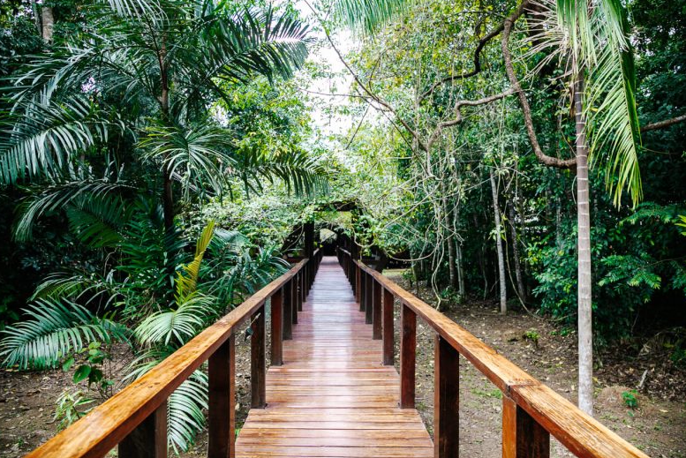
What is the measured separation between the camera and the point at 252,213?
702 centimetres

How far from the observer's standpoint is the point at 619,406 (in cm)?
515

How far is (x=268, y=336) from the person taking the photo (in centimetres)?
799

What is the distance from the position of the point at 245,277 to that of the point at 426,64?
4533 millimetres

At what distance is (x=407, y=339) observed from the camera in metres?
2.84

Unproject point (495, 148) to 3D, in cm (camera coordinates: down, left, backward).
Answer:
(-119, -227, -626)

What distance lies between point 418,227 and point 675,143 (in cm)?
512

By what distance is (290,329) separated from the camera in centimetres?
521

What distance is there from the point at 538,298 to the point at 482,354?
8.25 m

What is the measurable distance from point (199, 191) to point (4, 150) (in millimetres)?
1350

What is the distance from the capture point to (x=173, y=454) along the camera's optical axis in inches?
149

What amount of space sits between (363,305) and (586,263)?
12.5 feet

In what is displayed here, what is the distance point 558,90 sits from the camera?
6.15 meters

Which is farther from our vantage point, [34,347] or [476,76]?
[476,76]

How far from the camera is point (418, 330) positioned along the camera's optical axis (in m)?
8.48

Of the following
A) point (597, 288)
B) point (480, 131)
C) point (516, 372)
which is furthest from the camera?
point (480, 131)

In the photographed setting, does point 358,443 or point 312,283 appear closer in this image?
point 358,443

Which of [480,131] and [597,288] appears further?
[480,131]

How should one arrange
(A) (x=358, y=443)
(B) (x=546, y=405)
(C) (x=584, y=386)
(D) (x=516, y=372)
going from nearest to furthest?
(B) (x=546, y=405) < (D) (x=516, y=372) < (A) (x=358, y=443) < (C) (x=584, y=386)

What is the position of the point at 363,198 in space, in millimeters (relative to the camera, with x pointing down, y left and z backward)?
(-516, -340, -7046)

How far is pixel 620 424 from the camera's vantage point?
4.76 meters

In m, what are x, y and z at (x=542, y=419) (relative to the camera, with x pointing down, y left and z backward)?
(0.44, -0.46, -0.98)

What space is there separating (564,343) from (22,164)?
7522 millimetres
